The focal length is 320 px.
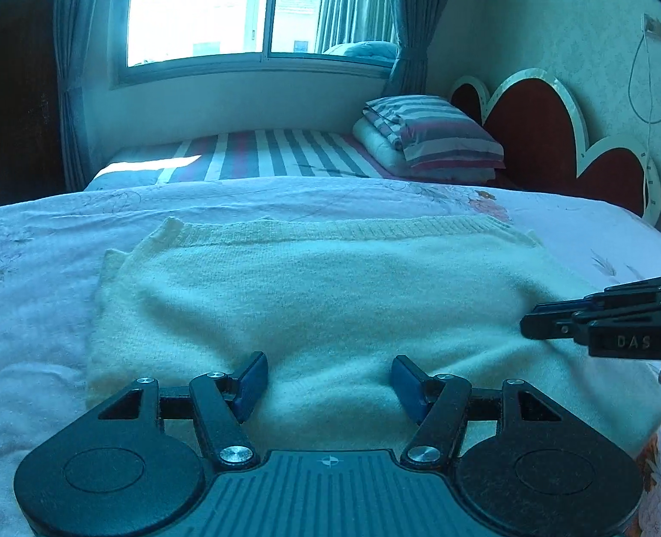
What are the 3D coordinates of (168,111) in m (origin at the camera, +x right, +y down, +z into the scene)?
(-0.924, -0.913, 1.508)

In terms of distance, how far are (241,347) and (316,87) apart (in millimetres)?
1877

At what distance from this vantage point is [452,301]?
21.3cm

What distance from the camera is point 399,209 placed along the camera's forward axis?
1.152ft

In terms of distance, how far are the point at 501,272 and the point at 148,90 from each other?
6.322 feet

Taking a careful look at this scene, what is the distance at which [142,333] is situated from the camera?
0.530 feet

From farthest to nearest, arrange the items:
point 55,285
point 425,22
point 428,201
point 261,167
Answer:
point 425,22 > point 261,167 > point 428,201 > point 55,285

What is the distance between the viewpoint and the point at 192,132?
1627 millimetres

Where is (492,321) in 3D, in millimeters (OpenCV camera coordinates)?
(114, 36, 203)

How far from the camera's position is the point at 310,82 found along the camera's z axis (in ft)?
5.422

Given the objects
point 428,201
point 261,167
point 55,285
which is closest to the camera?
point 55,285

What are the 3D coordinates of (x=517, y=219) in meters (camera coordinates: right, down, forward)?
(0.256, -0.070, 0.384)

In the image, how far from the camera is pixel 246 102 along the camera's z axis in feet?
5.342

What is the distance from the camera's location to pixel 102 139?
56.50 inches

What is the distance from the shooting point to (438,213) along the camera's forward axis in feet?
1.170

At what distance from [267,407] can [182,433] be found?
0.043 meters

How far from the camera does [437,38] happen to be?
1.531 m

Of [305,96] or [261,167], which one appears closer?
[261,167]

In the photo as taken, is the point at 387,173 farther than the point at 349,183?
Yes

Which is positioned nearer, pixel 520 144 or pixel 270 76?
pixel 520 144

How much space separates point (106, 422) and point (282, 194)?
311 millimetres

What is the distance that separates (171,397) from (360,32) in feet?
11.614

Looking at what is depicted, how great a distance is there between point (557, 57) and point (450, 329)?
5.587ft
